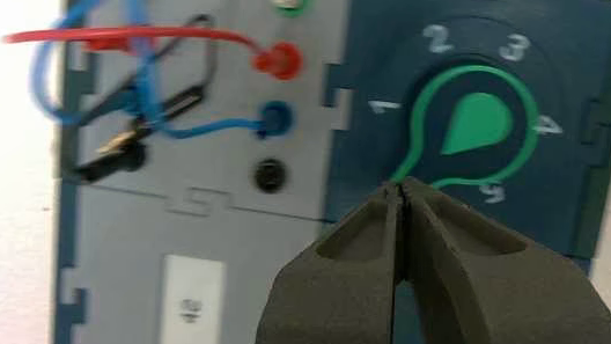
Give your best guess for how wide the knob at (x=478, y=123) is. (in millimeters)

I'd put it at 44 mm.

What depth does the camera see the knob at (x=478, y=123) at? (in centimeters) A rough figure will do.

The camera is 17 cm from the knob at (x=478, y=123).

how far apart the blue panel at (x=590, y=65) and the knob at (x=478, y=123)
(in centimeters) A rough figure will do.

I'd say 5 cm.

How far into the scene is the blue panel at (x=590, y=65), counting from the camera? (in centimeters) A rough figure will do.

Depth: 19 cm.

